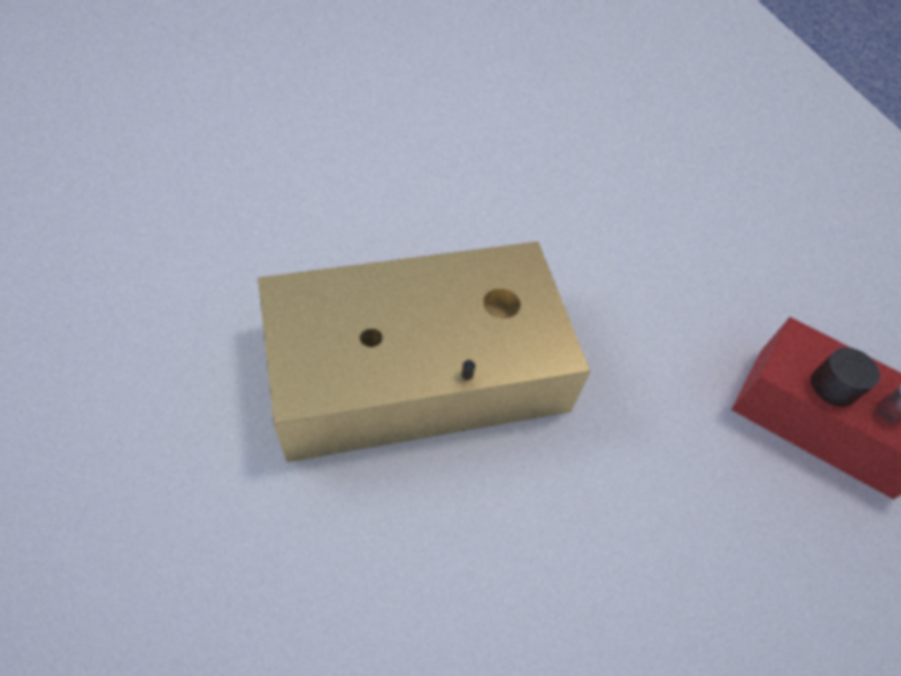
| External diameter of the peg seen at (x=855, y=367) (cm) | 2.2 cm |
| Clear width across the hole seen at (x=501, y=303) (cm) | 1.8 cm |
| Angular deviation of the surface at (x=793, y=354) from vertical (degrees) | 90° |
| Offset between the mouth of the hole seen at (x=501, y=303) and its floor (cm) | 1.1 cm |
